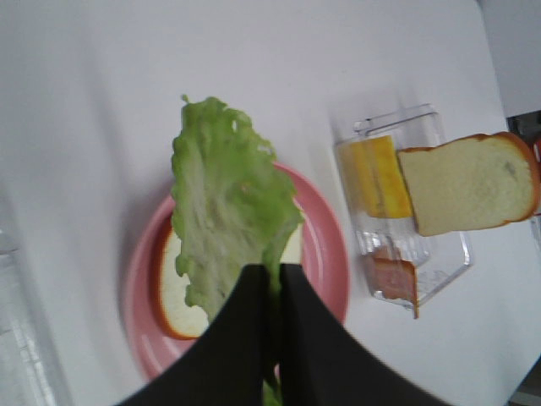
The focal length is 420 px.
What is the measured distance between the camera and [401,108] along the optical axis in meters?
0.533

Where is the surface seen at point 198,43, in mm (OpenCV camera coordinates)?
(-62, -123, 365)

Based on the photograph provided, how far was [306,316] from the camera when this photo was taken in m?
0.087

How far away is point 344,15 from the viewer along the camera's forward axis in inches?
19.17

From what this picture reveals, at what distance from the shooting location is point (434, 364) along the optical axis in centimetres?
51.3

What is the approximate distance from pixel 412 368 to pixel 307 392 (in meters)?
0.487

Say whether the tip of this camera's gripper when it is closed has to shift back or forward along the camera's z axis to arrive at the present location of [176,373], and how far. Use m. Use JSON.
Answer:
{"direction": "back", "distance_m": 0.053}

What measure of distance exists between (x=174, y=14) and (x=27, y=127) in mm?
152

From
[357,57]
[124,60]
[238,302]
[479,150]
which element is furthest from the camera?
[357,57]

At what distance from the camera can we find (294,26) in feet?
1.433

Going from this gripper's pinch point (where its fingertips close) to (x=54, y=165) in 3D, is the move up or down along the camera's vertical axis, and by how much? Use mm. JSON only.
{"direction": "up", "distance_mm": 45}

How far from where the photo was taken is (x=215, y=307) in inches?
6.15

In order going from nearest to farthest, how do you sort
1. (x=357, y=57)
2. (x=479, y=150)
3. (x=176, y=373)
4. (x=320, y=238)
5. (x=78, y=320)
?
(x=176, y=373) → (x=78, y=320) → (x=320, y=238) → (x=479, y=150) → (x=357, y=57)

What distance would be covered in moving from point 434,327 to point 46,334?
1.433ft

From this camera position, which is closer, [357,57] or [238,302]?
[238,302]

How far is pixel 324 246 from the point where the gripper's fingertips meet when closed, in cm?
28.7

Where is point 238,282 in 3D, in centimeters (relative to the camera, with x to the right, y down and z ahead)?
(-0.8, 2.4, 10.4)

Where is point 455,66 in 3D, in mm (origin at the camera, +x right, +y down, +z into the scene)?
(276, -175, 624)

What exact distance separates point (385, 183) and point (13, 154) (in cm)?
30.6

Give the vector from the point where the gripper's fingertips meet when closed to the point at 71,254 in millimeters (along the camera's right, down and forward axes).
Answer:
(-135, 16, 167)

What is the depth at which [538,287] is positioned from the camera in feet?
2.308

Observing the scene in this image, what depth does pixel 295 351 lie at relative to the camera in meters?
0.078

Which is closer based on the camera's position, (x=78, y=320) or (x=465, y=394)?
(x=78, y=320)

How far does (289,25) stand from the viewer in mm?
433

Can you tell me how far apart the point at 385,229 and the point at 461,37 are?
39.8 centimetres

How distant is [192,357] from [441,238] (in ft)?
1.657

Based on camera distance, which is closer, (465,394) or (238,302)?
(238,302)
